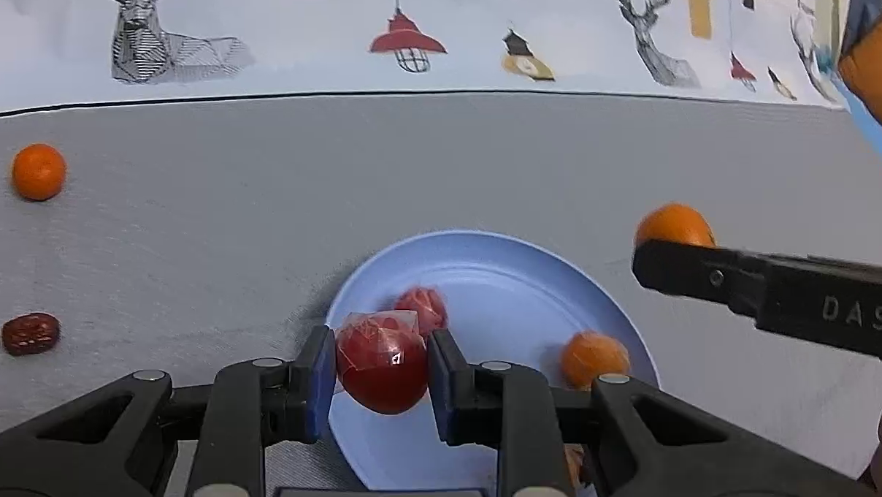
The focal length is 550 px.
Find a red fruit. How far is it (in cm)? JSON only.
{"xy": [430, 295], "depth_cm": 29.0}
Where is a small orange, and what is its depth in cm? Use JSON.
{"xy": [36, 170], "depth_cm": 28.8}
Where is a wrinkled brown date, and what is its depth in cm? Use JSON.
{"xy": [33, 332], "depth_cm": 22.6}
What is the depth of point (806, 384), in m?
0.329
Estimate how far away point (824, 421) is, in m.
0.306
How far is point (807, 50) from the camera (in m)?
0.878
